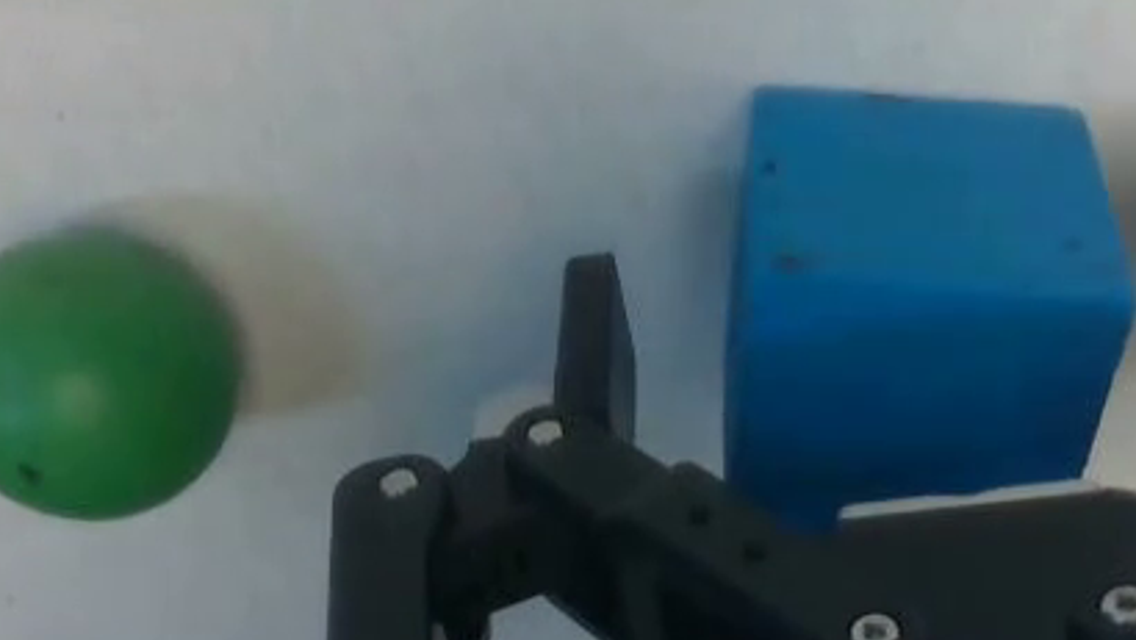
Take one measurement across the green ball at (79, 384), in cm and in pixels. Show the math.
Real size ≈ 4.5 cm
Endpoints: (20, 503), (151, 241)
Apparent size = √((151 - 20)² + (503 - 241)²) = 293 px
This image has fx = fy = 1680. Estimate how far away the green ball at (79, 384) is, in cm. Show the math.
Depth = focal length · real size / apparent size = 1680 · 4.5 / 293 = 25.8 cm
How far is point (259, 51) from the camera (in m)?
0.249
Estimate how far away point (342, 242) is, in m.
0.271
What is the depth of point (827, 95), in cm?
25.1
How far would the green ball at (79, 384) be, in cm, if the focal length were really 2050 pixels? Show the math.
Depth = focal length · real size / apparent size = 2050 · 4.5 / 293 = 31.5 cm
